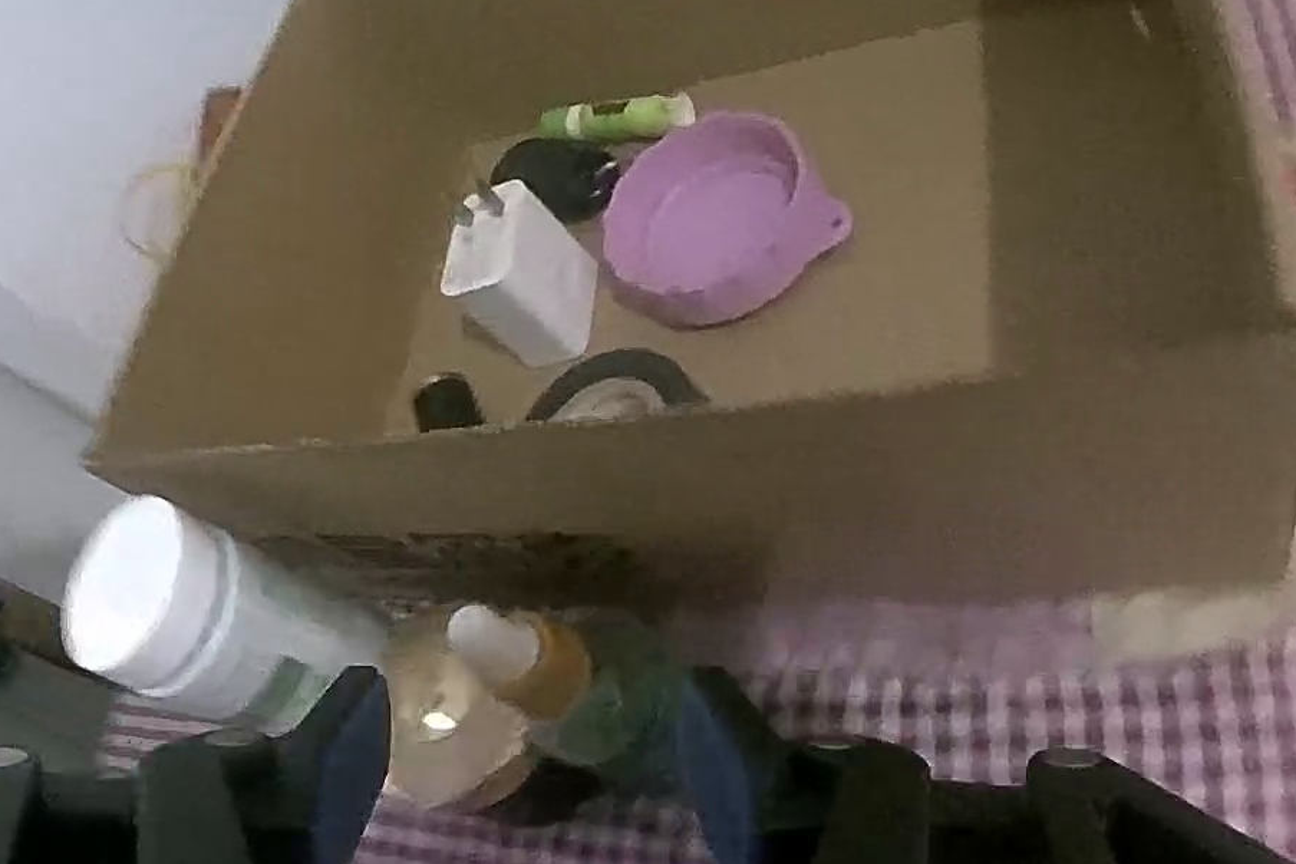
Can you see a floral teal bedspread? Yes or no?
No

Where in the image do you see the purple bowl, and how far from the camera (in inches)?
column 708, row 241, 14 inches

